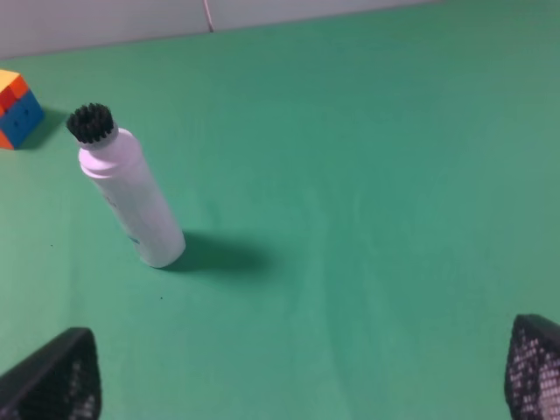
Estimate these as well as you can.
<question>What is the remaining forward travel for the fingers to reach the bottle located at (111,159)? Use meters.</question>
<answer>0.227m</answer>
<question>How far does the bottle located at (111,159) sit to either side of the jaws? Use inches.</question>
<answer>left by 4.3in</answer>
